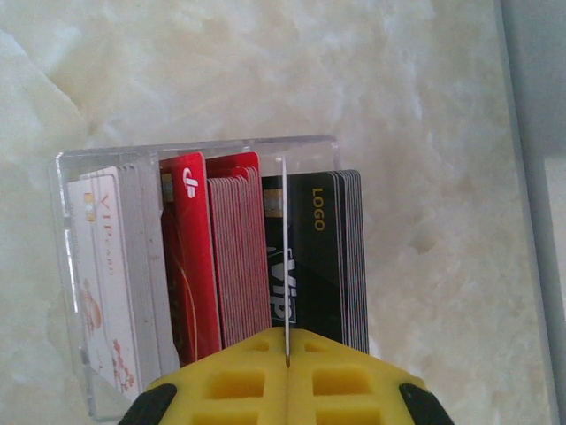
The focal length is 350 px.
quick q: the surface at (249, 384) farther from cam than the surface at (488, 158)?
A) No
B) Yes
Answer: A
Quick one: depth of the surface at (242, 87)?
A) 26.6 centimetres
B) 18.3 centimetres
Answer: B
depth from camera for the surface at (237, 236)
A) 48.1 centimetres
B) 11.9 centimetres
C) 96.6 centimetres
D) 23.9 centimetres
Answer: B
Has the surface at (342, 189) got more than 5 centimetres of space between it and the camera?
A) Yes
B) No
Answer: A
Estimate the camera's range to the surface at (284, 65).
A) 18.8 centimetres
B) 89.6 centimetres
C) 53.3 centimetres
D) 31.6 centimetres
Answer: A
